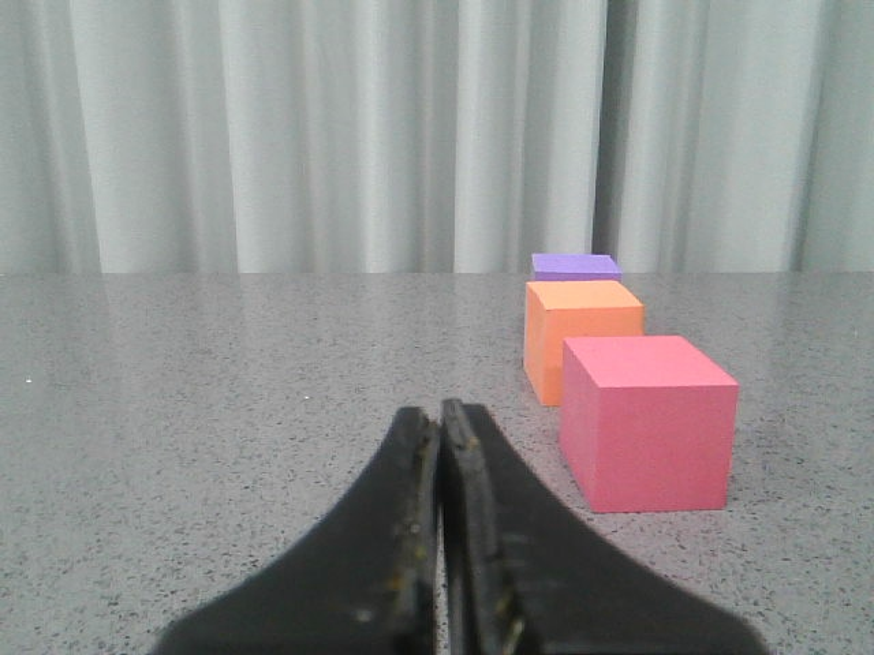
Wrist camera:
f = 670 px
Q: Does the red-pink cube at pixel [650, 405] stretch wider than 4 centimetres?
A) Yes
B) No
A: A
Q: Say which is nearer to the lens: the purple cube at pixel [551, 266] or the red-pink cube at pixel [650, 405].
A) the purple cube
B) the red-pink cube
A: B
